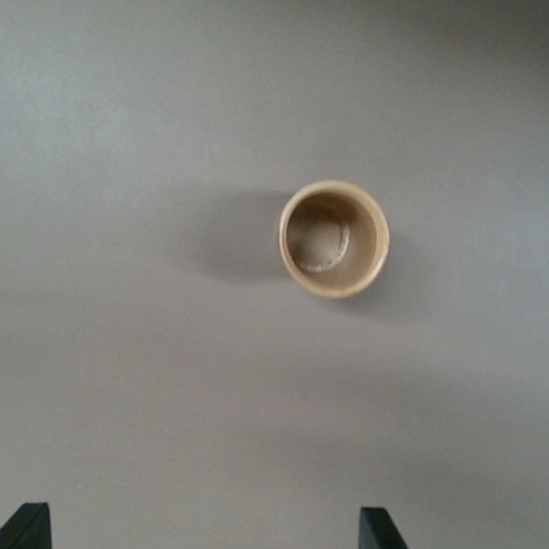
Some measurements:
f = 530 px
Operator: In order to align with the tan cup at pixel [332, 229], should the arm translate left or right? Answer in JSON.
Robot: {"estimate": "right"}
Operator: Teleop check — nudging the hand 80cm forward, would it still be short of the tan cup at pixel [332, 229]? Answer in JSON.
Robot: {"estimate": false}
